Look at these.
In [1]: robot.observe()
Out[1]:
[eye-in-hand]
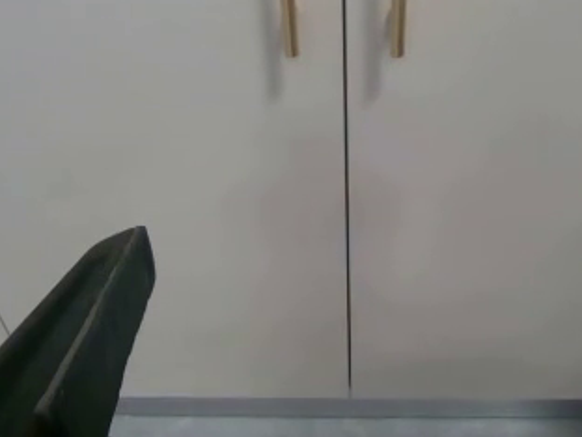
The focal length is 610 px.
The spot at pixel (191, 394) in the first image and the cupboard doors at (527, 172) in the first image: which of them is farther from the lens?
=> spot at pixel (191, 394) in the first image
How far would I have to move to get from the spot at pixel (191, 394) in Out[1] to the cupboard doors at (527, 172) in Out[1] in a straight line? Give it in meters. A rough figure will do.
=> 0.51
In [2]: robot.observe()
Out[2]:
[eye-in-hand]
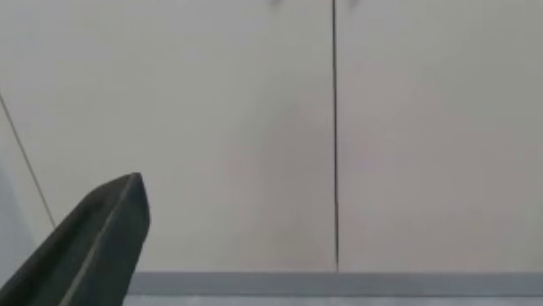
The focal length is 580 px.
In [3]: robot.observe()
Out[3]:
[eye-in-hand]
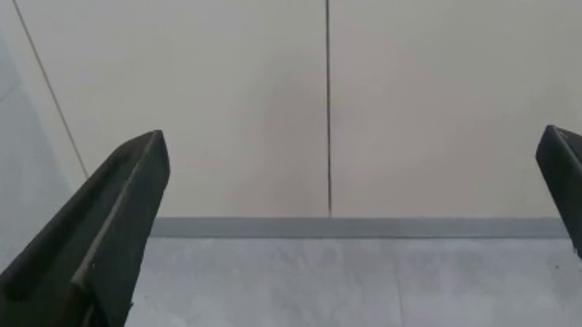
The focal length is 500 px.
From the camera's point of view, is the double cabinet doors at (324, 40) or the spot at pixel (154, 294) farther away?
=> spot at pixel (154, 294)
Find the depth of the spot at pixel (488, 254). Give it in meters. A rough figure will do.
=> 0.97
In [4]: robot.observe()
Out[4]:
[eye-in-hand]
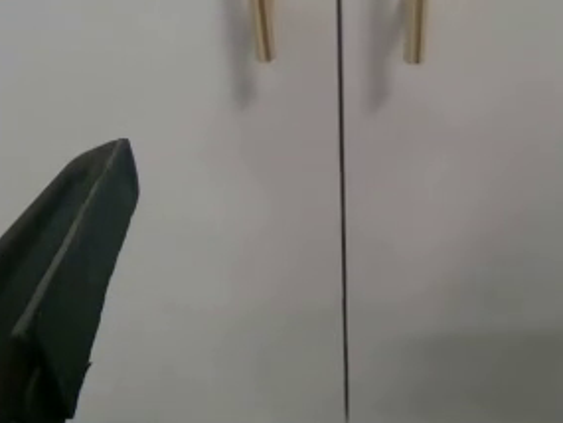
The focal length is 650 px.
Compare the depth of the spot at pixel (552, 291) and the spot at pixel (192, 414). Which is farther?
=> spot at pixel (192, 414)
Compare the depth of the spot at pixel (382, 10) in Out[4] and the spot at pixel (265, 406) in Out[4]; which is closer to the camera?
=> spot at pixel (382, 10) in Out[4]
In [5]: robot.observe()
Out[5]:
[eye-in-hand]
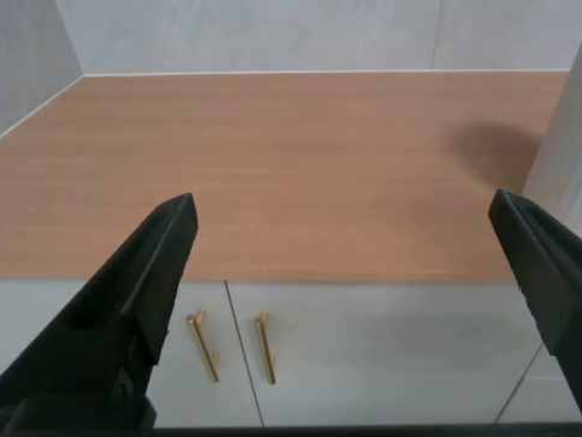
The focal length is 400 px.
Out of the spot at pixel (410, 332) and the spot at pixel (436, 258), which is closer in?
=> spot at pixel (436, 258)
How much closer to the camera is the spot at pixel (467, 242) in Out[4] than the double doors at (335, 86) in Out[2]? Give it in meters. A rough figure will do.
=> 0.24
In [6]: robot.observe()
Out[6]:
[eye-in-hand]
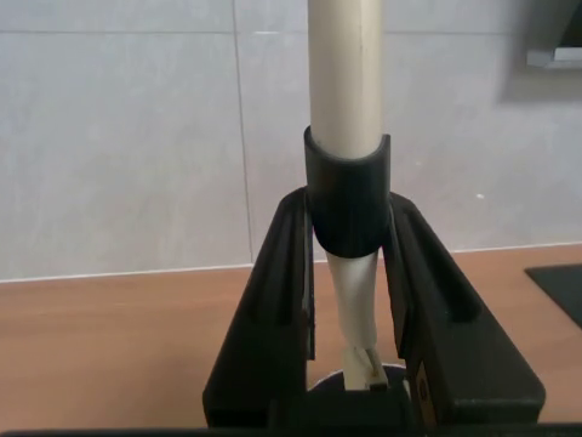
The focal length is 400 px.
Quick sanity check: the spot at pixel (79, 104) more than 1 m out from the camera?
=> No
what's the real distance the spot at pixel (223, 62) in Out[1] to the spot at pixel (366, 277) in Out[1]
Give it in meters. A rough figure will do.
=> 0.27
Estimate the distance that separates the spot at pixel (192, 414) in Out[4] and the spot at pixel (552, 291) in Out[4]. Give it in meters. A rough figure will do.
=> 0.37
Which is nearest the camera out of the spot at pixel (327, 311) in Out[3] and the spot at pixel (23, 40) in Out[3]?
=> spot at pixel (23, 40) in Out[3]
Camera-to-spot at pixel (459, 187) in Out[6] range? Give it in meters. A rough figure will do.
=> 0.77
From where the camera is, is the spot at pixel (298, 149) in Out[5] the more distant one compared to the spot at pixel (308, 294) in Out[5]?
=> Yes
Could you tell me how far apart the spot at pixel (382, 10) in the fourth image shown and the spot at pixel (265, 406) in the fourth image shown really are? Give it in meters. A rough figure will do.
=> 0.43
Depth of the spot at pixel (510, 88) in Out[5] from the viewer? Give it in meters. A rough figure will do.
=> 0.80
